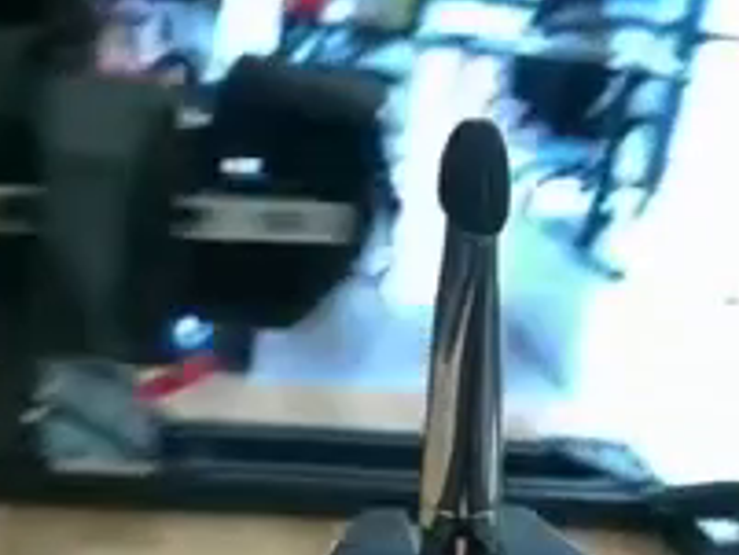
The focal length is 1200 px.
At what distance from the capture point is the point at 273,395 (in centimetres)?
71.5

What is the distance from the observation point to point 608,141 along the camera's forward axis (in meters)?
4.64

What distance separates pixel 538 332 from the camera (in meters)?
3.48

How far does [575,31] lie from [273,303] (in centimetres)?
451.4

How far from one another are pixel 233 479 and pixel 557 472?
194 millimetres

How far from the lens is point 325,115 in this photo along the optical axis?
28.0 cm

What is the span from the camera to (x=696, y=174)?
498.7cm

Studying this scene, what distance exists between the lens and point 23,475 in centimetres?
56.2

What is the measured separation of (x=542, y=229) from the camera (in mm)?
4628

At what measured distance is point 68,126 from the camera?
0.23 m

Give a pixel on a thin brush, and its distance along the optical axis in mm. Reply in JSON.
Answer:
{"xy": [457, 417], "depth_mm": 109}

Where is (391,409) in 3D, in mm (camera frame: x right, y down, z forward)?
(13, 81, 722)

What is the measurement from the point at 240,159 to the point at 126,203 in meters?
0.05

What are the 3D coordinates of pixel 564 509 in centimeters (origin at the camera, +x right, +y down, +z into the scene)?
(10.5, 12.5, 64.0)

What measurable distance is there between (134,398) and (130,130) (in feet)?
1.34
